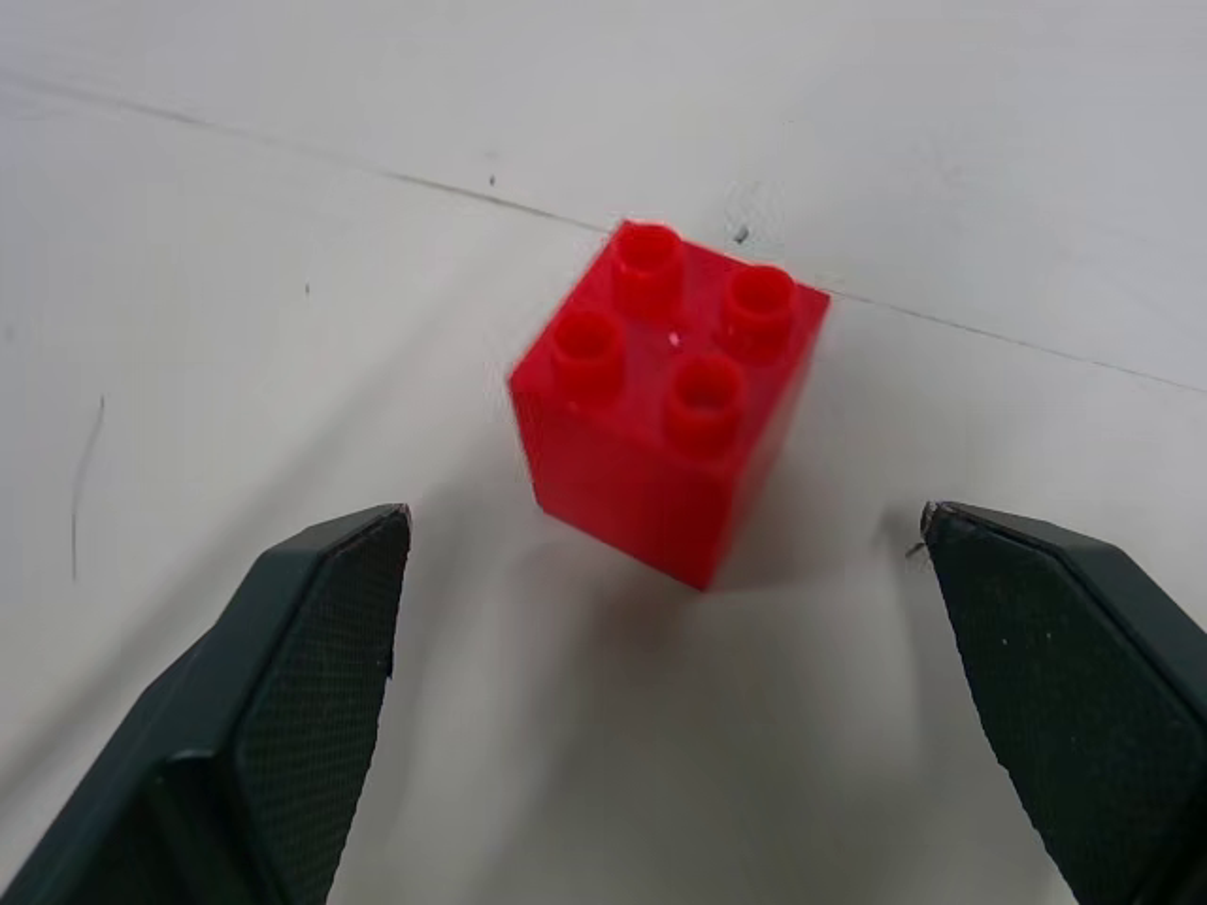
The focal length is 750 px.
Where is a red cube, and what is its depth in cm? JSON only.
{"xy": [655, 391], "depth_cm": 8.9}
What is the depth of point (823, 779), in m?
0.096
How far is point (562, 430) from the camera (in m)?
0.094
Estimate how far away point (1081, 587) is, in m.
0.070
